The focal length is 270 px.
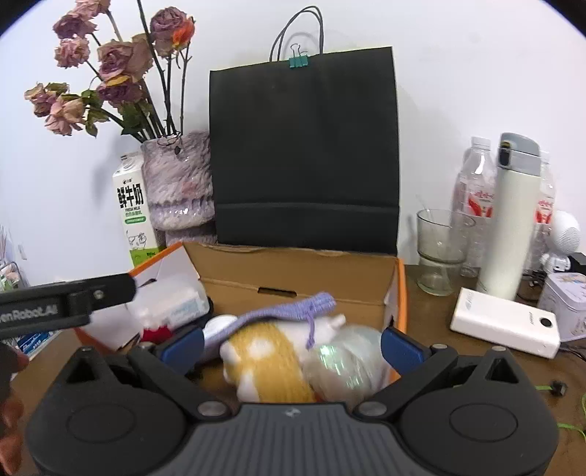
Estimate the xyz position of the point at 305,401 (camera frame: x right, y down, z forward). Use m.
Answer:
(0.008, 0.098, 0.178)

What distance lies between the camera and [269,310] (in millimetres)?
227

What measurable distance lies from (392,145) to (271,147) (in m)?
0.15

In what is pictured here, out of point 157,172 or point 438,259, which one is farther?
point 157,172

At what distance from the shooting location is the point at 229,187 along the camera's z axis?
36.2 cm

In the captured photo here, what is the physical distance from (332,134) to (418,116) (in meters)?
0.17

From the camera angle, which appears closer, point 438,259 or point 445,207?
point 438,259

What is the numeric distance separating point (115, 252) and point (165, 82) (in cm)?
52.9

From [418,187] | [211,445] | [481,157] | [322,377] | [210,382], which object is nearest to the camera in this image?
[211,445]

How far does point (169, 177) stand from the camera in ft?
1.18

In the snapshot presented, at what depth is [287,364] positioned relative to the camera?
0.20 meters

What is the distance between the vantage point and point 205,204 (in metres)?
0.40

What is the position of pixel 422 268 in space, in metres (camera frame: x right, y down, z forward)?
(0.184, 0.006, 0.363)

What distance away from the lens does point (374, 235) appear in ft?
1.09

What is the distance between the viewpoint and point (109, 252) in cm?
64.9

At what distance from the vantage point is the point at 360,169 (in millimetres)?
305

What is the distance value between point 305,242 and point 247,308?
0.12 meters

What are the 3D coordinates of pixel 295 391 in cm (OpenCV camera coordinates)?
(0.1, 9.2, 18.1)

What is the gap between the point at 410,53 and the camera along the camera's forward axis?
304 millimetres

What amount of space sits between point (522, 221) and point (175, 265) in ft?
1.59

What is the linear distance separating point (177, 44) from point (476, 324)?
0.45 m

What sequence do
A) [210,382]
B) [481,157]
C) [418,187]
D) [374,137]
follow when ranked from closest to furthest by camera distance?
[210,382], [374,137], [481,157], [418,187]

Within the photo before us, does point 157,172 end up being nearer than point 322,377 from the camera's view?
No
